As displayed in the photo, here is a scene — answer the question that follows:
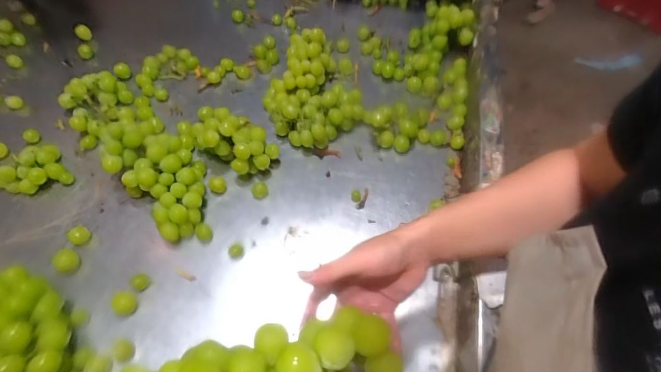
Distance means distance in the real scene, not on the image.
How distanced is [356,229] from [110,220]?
0.368m

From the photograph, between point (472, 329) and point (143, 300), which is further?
point (143, 300)

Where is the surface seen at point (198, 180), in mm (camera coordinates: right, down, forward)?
(-192, -8, 527)

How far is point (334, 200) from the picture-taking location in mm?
563

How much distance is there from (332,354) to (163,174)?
0.387 m

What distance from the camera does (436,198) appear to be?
568 millimetres

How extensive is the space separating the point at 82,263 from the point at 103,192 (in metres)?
0.112

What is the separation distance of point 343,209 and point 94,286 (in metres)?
0.366

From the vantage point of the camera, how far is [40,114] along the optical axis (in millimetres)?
688

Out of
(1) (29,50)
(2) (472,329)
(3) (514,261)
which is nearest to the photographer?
(3) (514,261)

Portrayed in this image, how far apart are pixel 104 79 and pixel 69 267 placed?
33.2 centimetres

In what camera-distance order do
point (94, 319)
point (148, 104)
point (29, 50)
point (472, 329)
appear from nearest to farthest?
point (472, 329)
point (94, 319)
point (148, 104)
point (29, 50)

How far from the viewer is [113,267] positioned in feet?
1.699

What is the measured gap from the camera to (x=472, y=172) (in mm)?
536

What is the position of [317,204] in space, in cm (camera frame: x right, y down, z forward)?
(-2.0, 2.9, 56.2)

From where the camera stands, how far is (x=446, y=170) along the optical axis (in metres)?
0.590

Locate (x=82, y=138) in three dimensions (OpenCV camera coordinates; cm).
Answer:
(-42.4, -8.1, 61.9)

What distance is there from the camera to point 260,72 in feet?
2.314

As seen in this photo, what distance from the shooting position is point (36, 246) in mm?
518

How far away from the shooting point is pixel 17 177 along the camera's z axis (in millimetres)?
558

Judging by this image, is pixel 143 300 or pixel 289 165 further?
pixel 289 165

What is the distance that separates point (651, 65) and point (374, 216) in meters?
2.088

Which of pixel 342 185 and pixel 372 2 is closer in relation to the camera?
pixel 342 185
